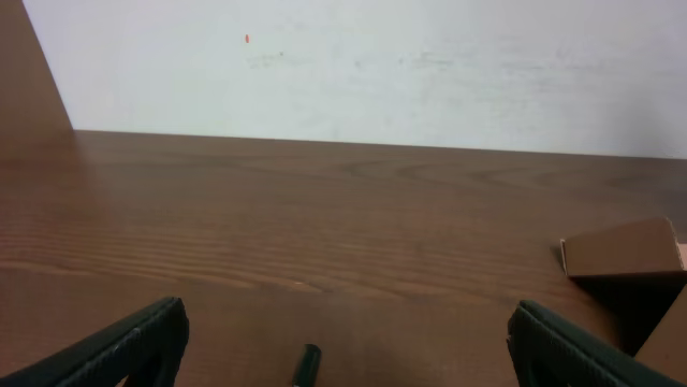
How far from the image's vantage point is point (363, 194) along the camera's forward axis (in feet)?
1.552

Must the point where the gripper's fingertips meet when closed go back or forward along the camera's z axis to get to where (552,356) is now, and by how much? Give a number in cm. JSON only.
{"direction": "back", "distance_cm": 1.8}

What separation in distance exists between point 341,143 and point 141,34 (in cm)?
35.5

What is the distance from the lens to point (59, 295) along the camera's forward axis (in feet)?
1.020

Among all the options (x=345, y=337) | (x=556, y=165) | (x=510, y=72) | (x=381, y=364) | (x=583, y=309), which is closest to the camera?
(x=381, y=364)

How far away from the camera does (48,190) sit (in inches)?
18.05

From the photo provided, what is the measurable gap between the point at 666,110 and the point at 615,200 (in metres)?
0.189

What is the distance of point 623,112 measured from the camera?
1.762 feet

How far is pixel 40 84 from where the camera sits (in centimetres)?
56.6

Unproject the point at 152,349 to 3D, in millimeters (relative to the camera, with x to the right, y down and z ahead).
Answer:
(-46, 37, 82)

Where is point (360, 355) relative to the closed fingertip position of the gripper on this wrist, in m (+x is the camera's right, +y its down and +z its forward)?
(0.011, 0.091, 0.174)

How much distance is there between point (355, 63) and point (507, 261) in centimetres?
35.2

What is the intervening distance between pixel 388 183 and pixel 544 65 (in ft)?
0.957

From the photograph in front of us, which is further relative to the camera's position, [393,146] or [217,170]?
[393,146]

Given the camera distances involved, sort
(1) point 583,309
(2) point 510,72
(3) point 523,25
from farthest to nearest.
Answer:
1. (2) point 510,72
2. (3) point 523,25
3. (1) point 583,309

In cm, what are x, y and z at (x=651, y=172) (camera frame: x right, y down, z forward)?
(48.6, -3.5, 55.2)

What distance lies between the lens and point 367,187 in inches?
19.20

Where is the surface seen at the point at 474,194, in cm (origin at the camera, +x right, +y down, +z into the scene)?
(17.6, -0.1, 48.1)

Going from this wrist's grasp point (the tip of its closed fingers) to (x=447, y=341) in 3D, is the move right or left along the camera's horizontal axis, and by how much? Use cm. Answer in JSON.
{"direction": "right", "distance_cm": 8.2}

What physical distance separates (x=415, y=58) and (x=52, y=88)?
23.97 inches

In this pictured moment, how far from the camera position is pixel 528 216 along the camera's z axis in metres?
0.439

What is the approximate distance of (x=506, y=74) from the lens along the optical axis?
1.710 feet

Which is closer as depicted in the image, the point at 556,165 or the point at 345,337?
the point at 345,337

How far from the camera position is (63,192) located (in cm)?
45.7

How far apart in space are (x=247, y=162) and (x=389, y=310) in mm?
339

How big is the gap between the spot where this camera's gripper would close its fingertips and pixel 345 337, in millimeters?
205

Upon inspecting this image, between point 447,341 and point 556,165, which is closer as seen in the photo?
point 447,341
